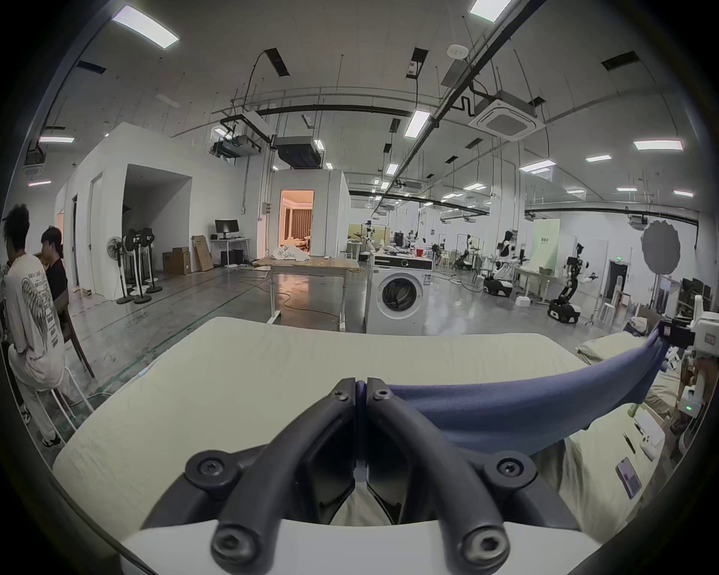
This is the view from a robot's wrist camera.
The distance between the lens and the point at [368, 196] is 7.81 meters.
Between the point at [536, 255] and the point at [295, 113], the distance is 8.54 meters.
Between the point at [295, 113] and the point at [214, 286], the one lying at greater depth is the point at [295, 113].
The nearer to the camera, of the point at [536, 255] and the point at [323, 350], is the point at [323, 350].
